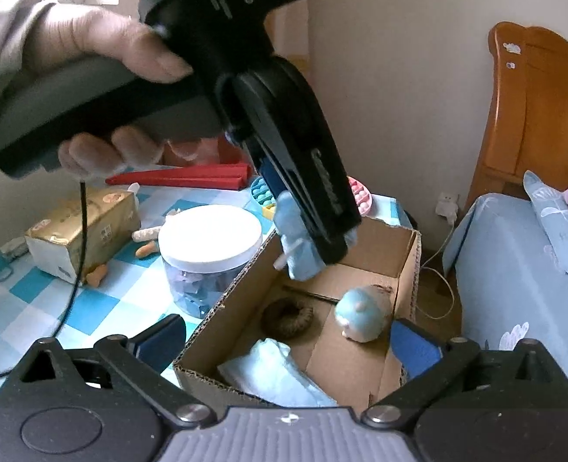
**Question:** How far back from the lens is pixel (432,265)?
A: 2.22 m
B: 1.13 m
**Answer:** B

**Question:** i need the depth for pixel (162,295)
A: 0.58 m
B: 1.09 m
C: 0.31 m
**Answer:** C

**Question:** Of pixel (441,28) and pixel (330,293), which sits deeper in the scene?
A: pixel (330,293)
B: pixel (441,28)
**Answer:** B

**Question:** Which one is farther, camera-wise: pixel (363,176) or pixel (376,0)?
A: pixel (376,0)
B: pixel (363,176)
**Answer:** B

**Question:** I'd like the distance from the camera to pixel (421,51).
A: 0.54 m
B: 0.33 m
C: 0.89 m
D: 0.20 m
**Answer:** C

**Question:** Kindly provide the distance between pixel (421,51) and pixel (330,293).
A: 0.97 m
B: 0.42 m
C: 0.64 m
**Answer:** A

